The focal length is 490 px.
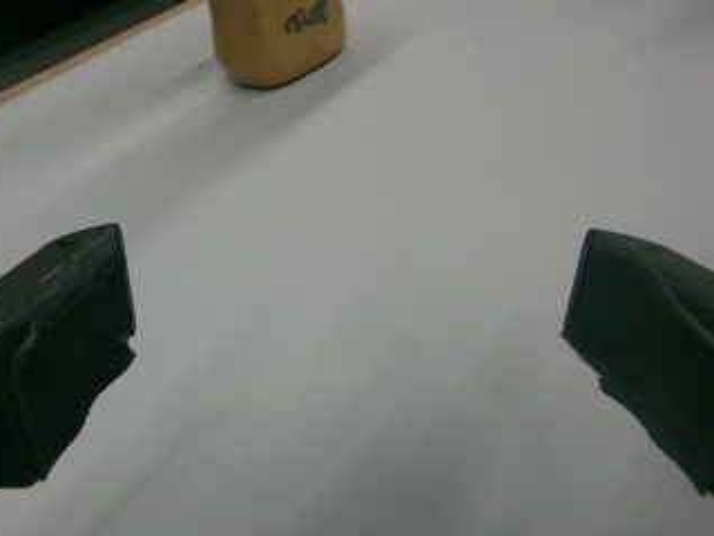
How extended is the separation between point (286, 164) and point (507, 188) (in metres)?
0.10

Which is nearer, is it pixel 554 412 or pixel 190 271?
pixel 554 412

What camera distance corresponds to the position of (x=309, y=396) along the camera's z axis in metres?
0.14

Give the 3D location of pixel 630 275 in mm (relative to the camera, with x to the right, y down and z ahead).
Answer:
(44, 1, 83)

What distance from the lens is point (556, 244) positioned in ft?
0.57

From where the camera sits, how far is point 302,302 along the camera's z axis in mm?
171

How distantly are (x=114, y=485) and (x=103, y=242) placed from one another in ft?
0.28

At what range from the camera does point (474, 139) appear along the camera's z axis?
22.6 cm

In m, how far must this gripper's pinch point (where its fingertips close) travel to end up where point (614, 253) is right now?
0.05

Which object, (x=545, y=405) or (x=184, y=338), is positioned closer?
(x=545, y=405)

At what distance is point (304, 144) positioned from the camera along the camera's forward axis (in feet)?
0.80

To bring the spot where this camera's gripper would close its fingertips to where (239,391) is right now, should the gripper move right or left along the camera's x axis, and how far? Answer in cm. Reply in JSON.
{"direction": "left", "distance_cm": 3.2}

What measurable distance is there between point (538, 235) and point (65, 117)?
1.015ft

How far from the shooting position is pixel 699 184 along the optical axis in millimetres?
187

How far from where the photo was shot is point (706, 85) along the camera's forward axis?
0.756ft

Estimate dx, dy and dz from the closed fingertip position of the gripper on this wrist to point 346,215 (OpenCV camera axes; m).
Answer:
(0.000, -0.017, 0.093)

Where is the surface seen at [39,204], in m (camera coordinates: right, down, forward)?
(-0.168, -0.034, 0.241)

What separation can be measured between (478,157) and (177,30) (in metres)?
0.32

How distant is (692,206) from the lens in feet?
0.59

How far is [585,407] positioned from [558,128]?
0.448ft

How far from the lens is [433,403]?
13.9 centimetres

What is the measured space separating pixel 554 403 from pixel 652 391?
57 millimetres

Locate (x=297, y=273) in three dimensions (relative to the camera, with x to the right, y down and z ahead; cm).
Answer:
(-2.3, 0.2, 18.1)

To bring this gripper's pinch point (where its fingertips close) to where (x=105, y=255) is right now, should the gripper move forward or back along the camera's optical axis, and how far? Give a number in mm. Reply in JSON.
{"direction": "back", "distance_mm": 25}

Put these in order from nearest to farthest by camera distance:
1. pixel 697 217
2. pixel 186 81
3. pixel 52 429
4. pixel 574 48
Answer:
1. pixel 52 429
2. pixel 697 217
3. pixel 574 48
4. pixel 186 81

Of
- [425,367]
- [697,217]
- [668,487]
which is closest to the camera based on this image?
[668,487]
